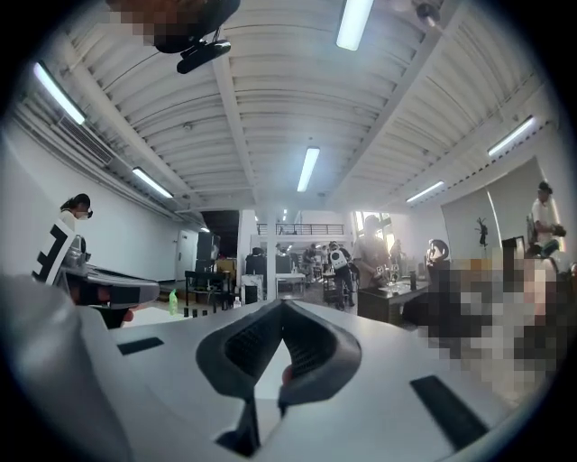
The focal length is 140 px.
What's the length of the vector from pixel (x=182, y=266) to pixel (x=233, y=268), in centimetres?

280.9 centimetres

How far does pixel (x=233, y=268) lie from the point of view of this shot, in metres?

3.318 metres

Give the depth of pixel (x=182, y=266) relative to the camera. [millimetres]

4367 millimetres

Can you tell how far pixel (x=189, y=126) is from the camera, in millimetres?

1335 millimetres

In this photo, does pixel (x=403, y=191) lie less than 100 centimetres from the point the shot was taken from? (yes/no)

no

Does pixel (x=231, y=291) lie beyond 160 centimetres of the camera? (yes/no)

yes

